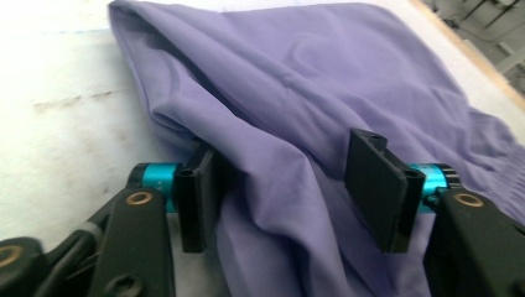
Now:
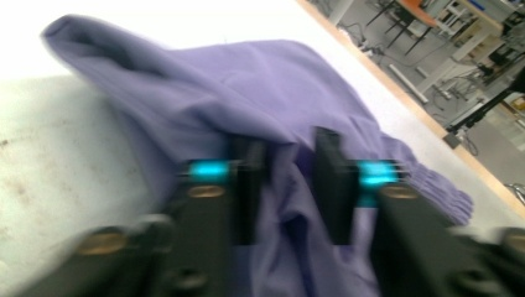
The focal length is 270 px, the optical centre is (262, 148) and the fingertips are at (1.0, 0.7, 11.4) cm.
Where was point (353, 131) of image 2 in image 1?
[436, 105]
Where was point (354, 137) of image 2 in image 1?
[438, 111]
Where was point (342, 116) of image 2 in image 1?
[423, 88]
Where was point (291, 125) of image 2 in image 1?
[365, 93]
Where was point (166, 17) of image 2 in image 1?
out of view
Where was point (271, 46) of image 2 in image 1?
[347, 9]
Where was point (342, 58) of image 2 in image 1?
[421, 25]
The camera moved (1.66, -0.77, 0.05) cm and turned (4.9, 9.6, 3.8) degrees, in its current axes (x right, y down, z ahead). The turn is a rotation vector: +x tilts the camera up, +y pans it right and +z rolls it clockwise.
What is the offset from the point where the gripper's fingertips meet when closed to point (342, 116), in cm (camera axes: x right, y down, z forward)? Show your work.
In image 1: (423, 88)
Lens distortion: small, but there's too little parallax to triangulate reliably
Depth by eye ≈ 19.5 cm
Right of the camera = (x - centre x) * depth / focal length = (342 - 262) * 19.5 / 270 = 5.8 cm
Down from the camera = (y - centre y) * depth / focal length = (116 - 148) * 19.5 / 270 = -2.3 cm
From the fingertips = (right, down, depth) - fingertips = (5.8, -2.3, 19.5) - (1.0, 0.7, 11.4) = (4.8, -3.0, 8.1) cm
Between the fingers? no
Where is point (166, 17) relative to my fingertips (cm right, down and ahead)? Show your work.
In image 1: out of view, so can't triangulate
Depth by eye ≈ 20.7 cm
Right of the camera = (x - centre x) * depth / focal length = (166 - 262) * 20.7 / 270 = -7.4 cm
Down from the camera = (y - centre y) * depth / focal length = (17 - 148) * 20.7 / 270 = -10.0 cm
From the fingertips = (right, down, depth) - fingertips = (-7.4, -10.0, 20.7) - (1.0, 0.7, 11.4) = (-8.4, -10.7, 9.3) cm
Between the fingers? no
